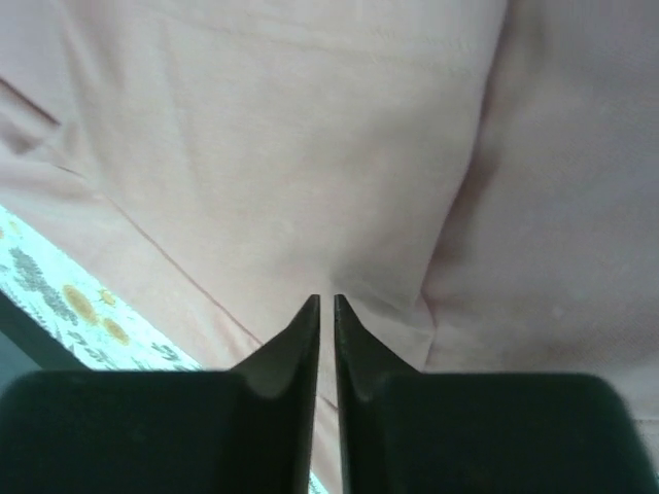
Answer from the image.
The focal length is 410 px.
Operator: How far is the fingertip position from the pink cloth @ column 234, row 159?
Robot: Approximately 6.9 cm
